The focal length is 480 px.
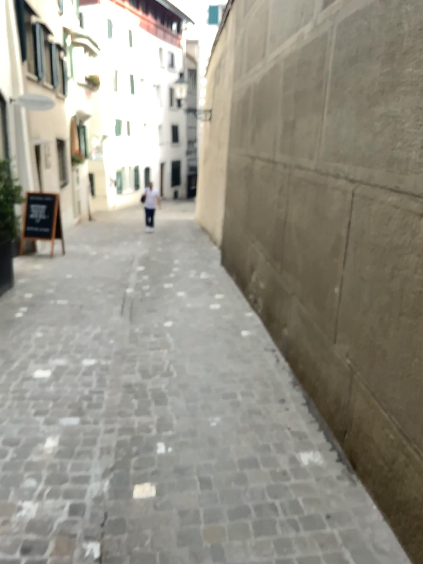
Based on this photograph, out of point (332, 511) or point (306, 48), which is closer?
point (332, 511)

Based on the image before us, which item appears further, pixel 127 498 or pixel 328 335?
pixel 328 335

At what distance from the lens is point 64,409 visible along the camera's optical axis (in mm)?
2939

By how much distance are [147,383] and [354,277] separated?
5.57 feet

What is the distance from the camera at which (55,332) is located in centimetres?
430

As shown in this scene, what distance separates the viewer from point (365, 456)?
219cm

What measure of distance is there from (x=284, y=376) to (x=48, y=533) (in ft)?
6.37

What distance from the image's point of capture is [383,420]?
2.02m

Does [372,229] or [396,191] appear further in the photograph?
[372,229]

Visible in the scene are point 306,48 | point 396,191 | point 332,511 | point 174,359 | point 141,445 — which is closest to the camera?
point 396,191

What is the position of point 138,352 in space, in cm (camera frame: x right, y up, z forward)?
(-59, -63, 394)

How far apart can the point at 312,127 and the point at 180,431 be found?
2069 millimetres

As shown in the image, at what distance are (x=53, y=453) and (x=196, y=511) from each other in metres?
0.87

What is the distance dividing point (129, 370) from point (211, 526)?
1.75 m

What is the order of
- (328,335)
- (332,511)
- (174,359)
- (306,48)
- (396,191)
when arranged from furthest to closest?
(174,359) > (306,48) > (328,335) > (332,511) > (396,191)

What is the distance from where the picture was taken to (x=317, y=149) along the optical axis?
3.00m

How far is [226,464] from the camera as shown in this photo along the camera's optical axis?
2.39 metres

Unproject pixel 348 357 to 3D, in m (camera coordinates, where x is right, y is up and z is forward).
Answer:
(0.70, -0.41, 2.42)

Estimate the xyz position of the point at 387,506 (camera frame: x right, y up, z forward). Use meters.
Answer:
(0.73, -0.95, 1.96)

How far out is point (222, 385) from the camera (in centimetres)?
330

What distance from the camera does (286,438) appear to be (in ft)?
8.63

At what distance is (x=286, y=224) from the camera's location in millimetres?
3787

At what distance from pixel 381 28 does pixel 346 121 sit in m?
0.47
